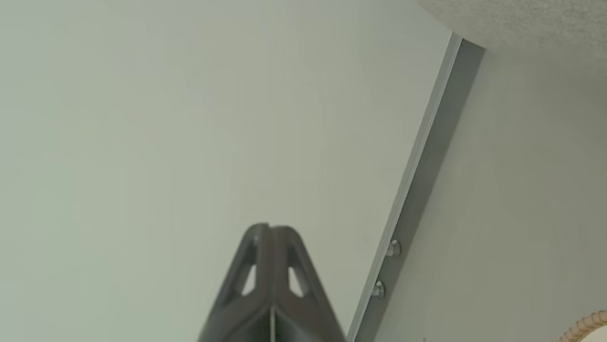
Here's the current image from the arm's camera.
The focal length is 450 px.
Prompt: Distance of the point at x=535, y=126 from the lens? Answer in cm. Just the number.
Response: 64.3

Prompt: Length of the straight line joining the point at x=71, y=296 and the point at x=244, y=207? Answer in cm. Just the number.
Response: 34.8

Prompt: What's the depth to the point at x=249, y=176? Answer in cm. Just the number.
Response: 72.7

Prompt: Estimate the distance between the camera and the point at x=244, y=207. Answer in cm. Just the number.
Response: 74.8

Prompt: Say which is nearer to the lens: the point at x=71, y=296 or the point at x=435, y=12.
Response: point at x=435, y=12

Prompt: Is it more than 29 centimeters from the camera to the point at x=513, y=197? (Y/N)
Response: Y

